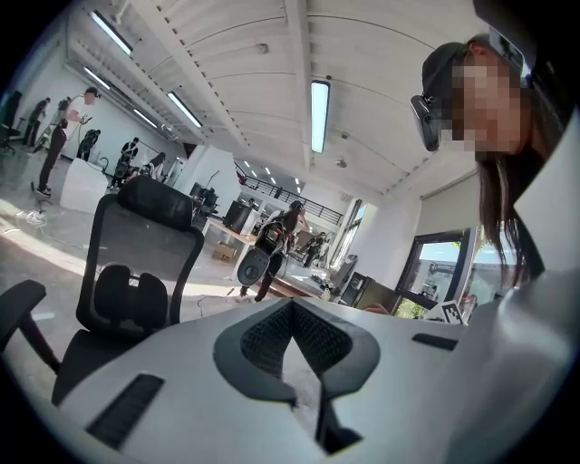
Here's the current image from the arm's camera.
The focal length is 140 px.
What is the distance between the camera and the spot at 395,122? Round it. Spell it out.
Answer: one hundred twenty-four centimetres
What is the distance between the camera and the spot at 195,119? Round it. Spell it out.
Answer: two hundred thirty-five centimetres
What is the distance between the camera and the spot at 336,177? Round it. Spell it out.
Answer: three hundred eighteen centimetres
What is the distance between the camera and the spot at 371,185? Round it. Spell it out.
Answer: two hundred eighty-eight centimetres
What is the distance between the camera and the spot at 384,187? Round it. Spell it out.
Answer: two hundred sixty-five centimetres
